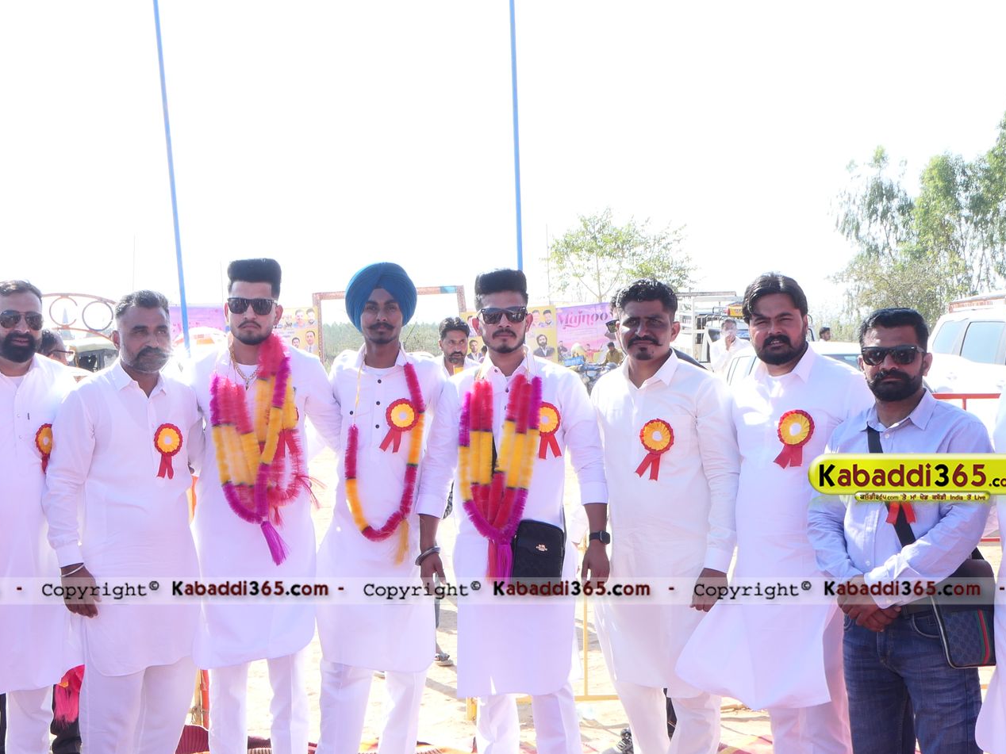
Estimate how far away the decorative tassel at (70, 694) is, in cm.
495.0
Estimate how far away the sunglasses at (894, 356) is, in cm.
343.4
